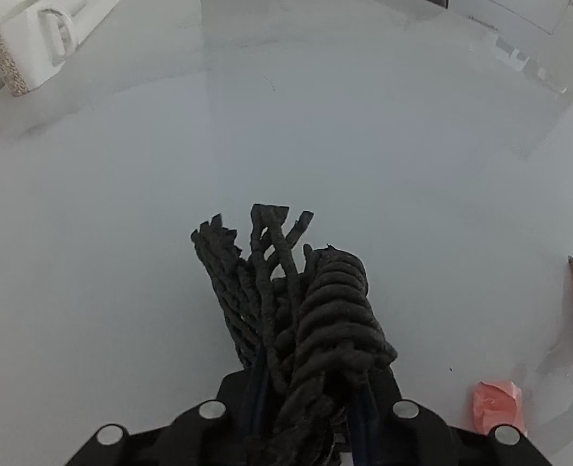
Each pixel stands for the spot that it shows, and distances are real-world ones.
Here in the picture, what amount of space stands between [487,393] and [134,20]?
0.535 m

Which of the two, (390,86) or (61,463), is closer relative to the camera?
(61,463)

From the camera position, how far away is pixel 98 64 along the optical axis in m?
0.287

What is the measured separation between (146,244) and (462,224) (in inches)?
7.87

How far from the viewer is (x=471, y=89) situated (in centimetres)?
30.9

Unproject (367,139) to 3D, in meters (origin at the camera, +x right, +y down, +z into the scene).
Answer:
(0.059, -0.070, 0.237)

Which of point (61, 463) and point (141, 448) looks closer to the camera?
point (141, 448)

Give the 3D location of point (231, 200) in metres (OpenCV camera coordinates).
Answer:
(-0.033, -0.020, 0.198)

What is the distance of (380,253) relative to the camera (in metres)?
0.186

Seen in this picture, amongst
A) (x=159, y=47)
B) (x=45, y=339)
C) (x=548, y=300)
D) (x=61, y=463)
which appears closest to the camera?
(x=61, y=463)

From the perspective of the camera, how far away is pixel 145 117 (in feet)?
0.778

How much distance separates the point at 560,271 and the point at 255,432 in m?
0.251

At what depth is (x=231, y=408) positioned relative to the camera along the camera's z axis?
7.7 cm

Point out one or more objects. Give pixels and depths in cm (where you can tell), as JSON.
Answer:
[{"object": "crumpled paper ball", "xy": [497, 398], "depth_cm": 13.3}, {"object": "mug", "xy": [27, 48]}, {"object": "worktop", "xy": [367, 132], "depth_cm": 24.2}]

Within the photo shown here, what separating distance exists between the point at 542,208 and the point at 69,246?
1.166 feet

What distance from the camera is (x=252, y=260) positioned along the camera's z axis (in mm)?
121

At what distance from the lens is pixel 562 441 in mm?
124

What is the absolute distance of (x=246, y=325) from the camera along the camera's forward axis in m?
0.110
